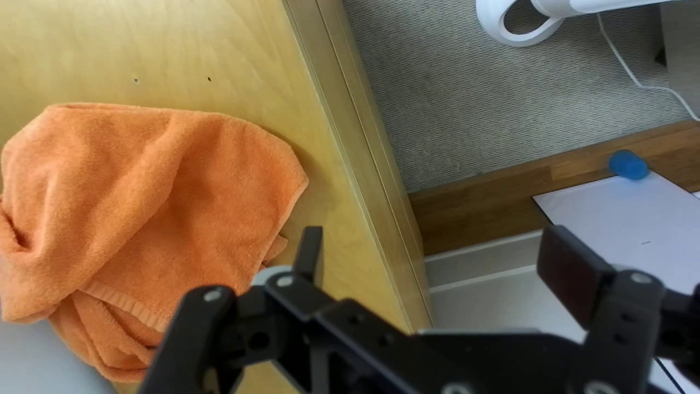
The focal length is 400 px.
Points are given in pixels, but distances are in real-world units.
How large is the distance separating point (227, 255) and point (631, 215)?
987 millimetres

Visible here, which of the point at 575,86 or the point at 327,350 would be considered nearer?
the point at 327,350

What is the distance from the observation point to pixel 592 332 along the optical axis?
0.285 feet

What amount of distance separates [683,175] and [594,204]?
30.0 centimetres

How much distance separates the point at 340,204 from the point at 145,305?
0.746 feet

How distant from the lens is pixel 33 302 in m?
0.361

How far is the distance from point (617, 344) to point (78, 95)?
554 millimetres

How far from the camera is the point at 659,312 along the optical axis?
9.6 centimetres

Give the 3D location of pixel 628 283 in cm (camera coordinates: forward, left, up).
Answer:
(11.3, -7.8, -2.4)

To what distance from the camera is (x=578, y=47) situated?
3.453 ft

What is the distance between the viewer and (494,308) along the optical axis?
3.090 feet

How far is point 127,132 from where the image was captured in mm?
402

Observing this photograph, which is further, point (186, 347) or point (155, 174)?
point (155, 174)

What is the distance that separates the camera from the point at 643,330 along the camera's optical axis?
87mm

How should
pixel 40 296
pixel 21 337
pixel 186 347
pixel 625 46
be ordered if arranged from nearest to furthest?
pixel 186 347 → pixel 40 296 → pixel 21 337 → pixel 625 46

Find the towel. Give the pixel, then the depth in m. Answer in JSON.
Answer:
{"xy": [148, 192], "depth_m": 0.388}

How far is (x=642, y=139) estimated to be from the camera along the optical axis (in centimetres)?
111.3

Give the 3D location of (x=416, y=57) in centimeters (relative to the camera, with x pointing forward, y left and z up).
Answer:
(110.5, -17.6, 39.0)
